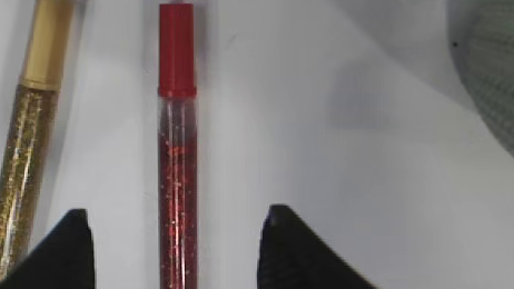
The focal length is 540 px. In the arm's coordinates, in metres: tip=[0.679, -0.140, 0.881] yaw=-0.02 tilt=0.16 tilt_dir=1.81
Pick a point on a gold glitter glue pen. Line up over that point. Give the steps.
Gold glitter glue pen: at (40, 79)
Where the gripper would land: (177, 126)
Gap right in the picture ≈ -0.046 m
Gap up in the picture ≈ 0.016 m
Picture right, in the arm's axes = (cos(yaw), sin(yaw)) = (cos(-0.02), sin(-0.02)) = (1.000, -0.020)
Picture up, in the arm's axes = (-sin(yaw), cos(yaw)) = (0.020, 1.000)
Move = gap right · picture right + gap up · picture up = -0.046 · (1.000, -0.020) + 0.016 · (0.020, 1.000) = (-0.046, 0.017) m
Goal = tip + move = (0.679, -0.140) + (-0.046, 0.017) = (0.633, -0.123) m
Length of the move = √((-0.046)² + 0.017²) = 0.049 m
Lined up already (within 0.02 m)? 0.049 ≥ 0.02, so no
